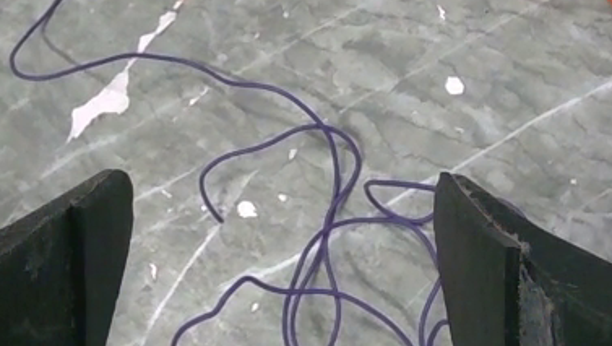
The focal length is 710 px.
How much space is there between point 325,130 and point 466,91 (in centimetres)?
5.6

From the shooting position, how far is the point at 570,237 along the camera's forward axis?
0.252 m

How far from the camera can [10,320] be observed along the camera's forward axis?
9.3 cm

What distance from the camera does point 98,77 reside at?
12.21 inches

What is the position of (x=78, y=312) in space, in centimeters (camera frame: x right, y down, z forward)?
(-3.8, 2.3, 12.0)

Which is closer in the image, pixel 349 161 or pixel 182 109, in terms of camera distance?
pixel 349 161

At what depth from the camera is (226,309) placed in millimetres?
283

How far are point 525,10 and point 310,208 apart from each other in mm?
112

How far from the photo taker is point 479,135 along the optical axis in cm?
26.4

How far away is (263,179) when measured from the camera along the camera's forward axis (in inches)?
11.21

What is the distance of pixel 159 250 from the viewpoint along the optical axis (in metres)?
0.293

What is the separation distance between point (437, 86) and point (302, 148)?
0.058m

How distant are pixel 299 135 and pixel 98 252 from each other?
0.522 feet

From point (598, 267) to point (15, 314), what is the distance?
76 mm

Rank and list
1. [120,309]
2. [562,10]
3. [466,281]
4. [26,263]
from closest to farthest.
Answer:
[26,263] → [466,281] → [562,10] → [120,309]

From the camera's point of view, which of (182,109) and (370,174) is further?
(182,109)

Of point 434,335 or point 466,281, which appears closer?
point 466,281

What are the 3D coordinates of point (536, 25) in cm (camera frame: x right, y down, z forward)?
(8.8, -5.6, 26.3)

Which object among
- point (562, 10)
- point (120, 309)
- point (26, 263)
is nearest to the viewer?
point (26, 263)

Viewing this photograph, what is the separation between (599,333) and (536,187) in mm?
198

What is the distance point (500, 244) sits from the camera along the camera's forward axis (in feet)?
0.327

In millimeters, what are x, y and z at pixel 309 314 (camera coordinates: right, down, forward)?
(1, 53, 274)

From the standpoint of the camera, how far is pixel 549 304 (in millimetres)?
81
